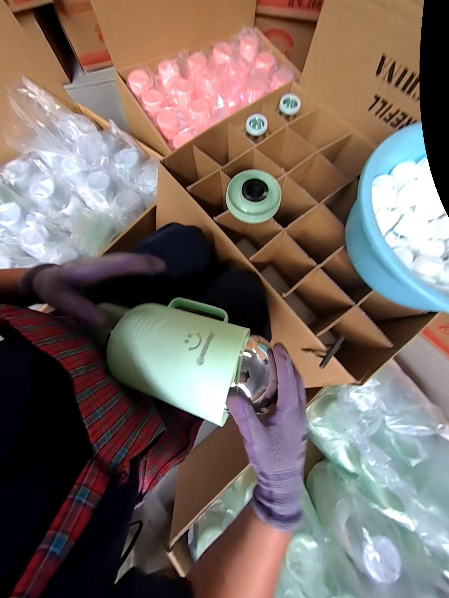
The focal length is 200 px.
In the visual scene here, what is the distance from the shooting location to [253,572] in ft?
0.682

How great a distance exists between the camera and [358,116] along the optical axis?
52.7cm

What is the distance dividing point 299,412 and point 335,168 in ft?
2.305

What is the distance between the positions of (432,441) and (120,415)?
71.3 cm

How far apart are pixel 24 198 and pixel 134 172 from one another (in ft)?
1.201

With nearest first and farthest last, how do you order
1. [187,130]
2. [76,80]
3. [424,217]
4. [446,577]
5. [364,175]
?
1. [364,175]
2. [424,217]
3. [446,577]
4. [187,130]
5. [76,80]

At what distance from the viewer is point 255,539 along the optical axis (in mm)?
216

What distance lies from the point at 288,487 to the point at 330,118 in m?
0.816

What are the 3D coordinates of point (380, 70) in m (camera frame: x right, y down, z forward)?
(0.347, -0.509, 0.448)

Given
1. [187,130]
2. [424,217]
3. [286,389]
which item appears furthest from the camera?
[187,130]

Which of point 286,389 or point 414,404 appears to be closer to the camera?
point 286,389

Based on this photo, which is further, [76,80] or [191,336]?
[76,80]

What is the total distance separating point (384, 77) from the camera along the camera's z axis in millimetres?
450

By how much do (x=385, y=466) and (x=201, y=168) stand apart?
855 millimetres

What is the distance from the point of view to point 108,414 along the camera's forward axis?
21.4 cm

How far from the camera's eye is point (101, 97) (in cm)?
108.0

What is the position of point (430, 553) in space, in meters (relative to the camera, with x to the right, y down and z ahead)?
(0.481, 0.595, 0.470)

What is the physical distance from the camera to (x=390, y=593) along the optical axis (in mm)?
484

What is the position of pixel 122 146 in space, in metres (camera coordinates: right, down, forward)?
(-0.354, -0.530, 0.701)

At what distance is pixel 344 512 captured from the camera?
0.540 m

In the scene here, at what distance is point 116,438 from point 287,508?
0.191m

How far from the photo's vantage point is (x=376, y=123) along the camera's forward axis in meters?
0.507
